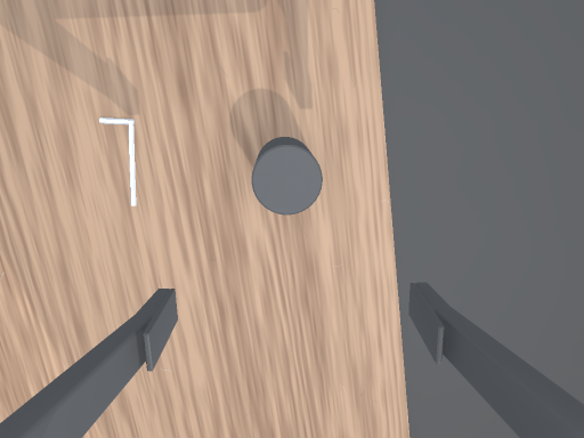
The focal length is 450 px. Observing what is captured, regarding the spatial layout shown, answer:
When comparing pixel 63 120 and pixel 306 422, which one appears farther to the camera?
pixel 306 422

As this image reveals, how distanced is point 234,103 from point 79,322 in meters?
0.190

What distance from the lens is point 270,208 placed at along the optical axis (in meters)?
0.242

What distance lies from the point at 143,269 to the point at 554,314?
0.301m

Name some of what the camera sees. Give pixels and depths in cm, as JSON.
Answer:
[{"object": "cylinder", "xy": [286, 176], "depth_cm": 23.8}, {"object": "hex key", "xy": [131, 151], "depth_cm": 29.0}]

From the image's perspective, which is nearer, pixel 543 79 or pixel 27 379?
pixel 543 79

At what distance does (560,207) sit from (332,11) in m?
0.204

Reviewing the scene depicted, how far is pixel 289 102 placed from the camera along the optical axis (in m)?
0.289

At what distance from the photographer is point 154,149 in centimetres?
29.3

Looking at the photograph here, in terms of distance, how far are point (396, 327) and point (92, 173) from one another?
23.7 centimetres

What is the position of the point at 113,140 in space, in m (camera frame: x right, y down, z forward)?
(-0.115, -0.050, 0.291)

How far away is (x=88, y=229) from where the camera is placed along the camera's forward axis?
1.000 ft

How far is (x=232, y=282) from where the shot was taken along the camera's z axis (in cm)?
31.8

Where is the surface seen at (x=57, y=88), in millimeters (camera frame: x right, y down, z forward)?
(-147, -82, 282)

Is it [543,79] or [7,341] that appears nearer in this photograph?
[543,79]

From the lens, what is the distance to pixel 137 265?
312 mm

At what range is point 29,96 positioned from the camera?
0.282 metres

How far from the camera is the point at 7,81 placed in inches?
11.02
